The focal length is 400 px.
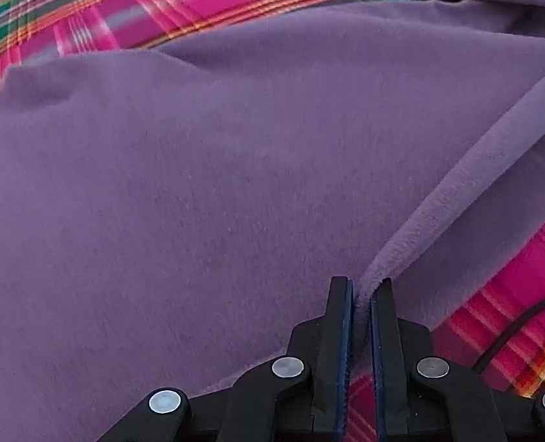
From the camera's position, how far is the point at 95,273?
0.457ft

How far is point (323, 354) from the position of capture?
83 millimetres

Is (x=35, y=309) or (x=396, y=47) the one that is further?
(x=396, y=47)

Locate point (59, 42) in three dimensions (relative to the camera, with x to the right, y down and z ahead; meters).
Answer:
(-0.178, -0.131, 0.260)

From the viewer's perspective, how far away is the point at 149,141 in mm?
165

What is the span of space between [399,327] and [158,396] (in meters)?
0.058

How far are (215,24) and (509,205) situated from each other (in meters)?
0.223

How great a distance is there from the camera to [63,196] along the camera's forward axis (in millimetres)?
155

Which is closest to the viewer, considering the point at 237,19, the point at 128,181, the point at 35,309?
the point at 35,309

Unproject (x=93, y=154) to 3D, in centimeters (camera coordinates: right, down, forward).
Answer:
(-8.1, -2.7, 16.4)

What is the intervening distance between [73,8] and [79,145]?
0.221 meters

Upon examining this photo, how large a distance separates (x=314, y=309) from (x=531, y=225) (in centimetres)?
10.6

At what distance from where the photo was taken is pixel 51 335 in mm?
128

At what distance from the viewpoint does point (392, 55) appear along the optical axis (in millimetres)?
187

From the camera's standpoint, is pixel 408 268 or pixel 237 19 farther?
pixel 237 19

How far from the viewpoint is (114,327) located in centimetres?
13.0

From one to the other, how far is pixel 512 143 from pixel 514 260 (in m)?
0.052

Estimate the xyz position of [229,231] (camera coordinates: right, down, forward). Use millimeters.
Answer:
(-16, 4, 148)

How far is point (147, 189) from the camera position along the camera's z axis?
155 millimetres

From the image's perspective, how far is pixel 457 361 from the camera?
0.422 feet

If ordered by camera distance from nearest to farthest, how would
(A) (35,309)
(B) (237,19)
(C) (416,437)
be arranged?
1. (C) (416,437)
2. (A) (35,309)
3. (B) (237,19)

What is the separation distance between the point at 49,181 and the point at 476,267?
7.32 inches

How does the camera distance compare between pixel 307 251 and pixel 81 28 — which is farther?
pixel 81 28
